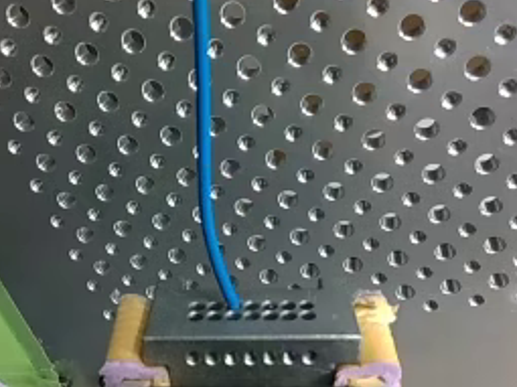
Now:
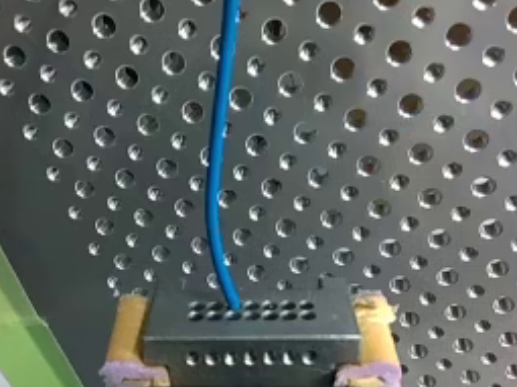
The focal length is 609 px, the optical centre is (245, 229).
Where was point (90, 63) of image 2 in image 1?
out of view
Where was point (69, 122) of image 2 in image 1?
out of view
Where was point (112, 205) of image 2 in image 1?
[31, 97]
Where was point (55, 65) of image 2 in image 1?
out of view
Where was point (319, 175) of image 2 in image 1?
[249, 66]
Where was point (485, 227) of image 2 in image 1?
[422, 129]
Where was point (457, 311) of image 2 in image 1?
[393, 221]
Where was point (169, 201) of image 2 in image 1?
[91, 93]
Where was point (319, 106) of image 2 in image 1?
out of view
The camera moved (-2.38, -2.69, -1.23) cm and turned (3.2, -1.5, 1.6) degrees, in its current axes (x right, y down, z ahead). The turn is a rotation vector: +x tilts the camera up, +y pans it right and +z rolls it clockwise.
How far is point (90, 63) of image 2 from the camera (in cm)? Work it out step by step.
Same point in image 1: out of view, so can't triangulate
Depth by eye ≈ 23.4 cm
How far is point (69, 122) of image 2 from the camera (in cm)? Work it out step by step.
Same point in image 1: out of view, so can't triangulate
Depth by eye ≈ 24.9 cm
